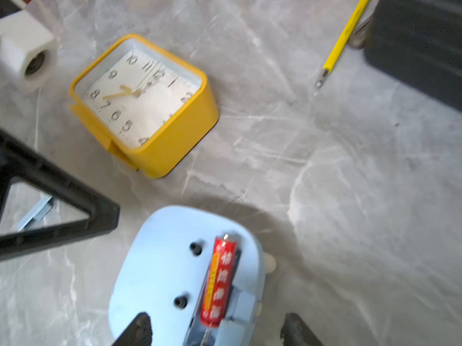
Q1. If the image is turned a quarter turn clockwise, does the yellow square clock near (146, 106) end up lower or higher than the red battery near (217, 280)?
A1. higher

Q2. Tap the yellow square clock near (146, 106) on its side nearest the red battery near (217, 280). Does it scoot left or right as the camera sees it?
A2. left

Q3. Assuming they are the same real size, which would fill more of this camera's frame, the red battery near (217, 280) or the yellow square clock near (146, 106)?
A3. the red battery

